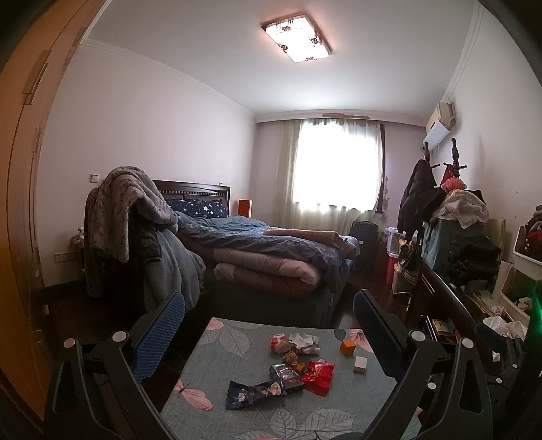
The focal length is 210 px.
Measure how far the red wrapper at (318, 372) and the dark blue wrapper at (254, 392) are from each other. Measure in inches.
6.6 in
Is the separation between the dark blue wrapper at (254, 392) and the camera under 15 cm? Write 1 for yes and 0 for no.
0
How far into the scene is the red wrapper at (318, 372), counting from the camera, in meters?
0.420 m
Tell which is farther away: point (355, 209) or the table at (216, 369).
point (355, 209)
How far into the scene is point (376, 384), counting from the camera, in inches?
15.1 in
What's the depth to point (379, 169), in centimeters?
288.3 cm
